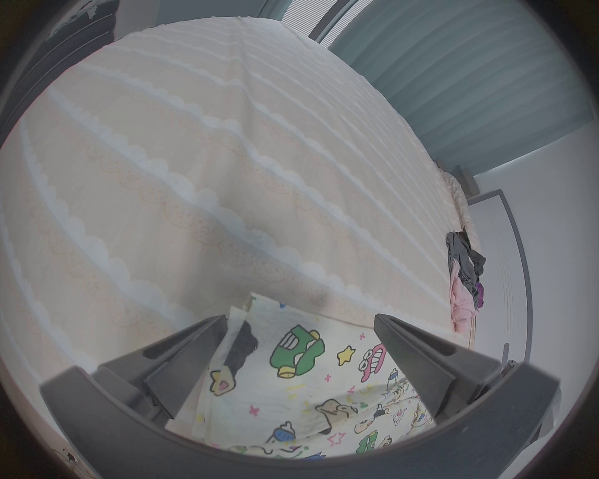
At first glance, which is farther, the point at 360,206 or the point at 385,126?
the point at 385,126

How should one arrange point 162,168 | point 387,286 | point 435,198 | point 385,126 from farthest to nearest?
point 435,198
point 385,126
point 387,286
point 162,168

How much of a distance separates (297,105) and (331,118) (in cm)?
7.2

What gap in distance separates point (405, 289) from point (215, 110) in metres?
0.37

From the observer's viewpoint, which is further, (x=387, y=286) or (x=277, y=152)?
(x=387, y=286)

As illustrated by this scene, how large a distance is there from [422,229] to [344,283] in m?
0.32

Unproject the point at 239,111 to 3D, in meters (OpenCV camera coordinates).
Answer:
(-0.070, -0.150, 0.153)

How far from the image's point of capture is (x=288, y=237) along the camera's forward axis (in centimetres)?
14.7

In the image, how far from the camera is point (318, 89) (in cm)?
27.3

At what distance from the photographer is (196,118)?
127mm

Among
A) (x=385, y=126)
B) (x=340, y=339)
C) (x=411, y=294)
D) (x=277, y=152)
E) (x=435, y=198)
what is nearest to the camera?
(x=340, y=339)

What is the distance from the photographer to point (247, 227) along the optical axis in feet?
0.43

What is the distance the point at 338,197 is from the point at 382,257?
0.11 meters

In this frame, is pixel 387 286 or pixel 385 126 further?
pixel 385 126

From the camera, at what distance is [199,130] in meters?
0.13

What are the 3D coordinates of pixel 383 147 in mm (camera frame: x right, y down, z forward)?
(213, -231, 347)

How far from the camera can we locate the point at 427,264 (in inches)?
12.46

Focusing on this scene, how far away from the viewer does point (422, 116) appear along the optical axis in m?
0.88

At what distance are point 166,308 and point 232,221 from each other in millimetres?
81

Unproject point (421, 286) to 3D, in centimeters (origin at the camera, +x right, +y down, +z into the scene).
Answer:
(25.1, 9.5, 27.6)

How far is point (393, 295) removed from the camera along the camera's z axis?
21.4 centimetres

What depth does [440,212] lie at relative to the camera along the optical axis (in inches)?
20.72

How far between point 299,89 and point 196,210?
0.972 feet
